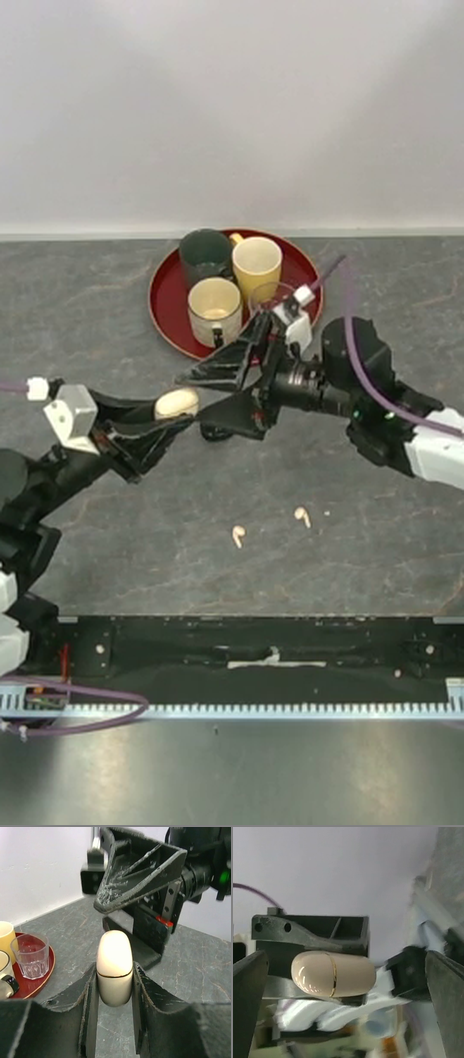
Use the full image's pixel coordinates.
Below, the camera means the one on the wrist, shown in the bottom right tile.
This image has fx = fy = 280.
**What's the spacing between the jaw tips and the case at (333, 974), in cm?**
1.1 centimeters.

